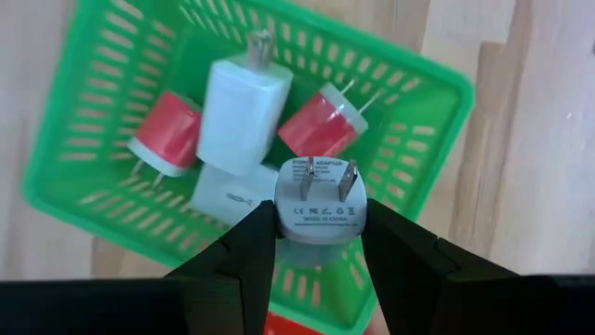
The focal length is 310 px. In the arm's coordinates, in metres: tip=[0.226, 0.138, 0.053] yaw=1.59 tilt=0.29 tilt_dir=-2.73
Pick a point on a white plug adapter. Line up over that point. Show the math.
White plug adapter: pixel (322, 199)
Going straight down, the gripper lands at: (326, 217)
Gap right in the image ≈ -0.002 m
Gap up in the image ≈ 0.010 m
Image right, in the arm's axes = (cos(yaw), sin(yaw)) = (cos(1.59), sin(1.59)) = (-0.019, 1.000)
Image up, in the arm's axes = (-sin(yaw), cos(yaw)) = (-1.000, -0.019)
Move = gap right * image right + gap up * image up = -0.002 * (-0.019, 1.000) + 0.010 * (-1.000, -0.019) = (-0.010, -0.002) m
Target = tip + move = (0.226, 0.138) + (-0.010, -0.002) = (0.216, 0.136) m
Distance to move = sqrt((-0.010)^2 + (-0.002)^2) = 0.010 m
Lined up to begin with (within 0.02 m)? 0.010 < 0.02, so yes
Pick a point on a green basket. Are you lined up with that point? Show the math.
Green basket: pixel (102, 84)
Going straight down, the gripper lands at: (326, 217)
Gap right in the image ≈ -0.105 m
Gap up in the image ≈ 0.053 m
Image right, in the arm's axes = (cos(yaw), sin(yaw)) = (cos(1.59), sin(1.59)) = (-0.019, 1.000)
Image up, in the arm's axes = (-sin(yaw), cos(yaw)) = (-1.000, -0.019)
Move = gap right * image right + gap up * image up = -0.105 * (-0.019, 1.000) + 0.053 * (-1.000, -0.019) = (-0.051, -0.106) m
Target = tip + move = (0.226, 0.138) + (-0.051, -0.106) = (0.175, 0.032) m
Distance to move = sqrt((-0.051)^2 + (-0.106)^2) = 0.118 m
Lined up (within 0.02 m)? 0.118 >= 0.02, so no
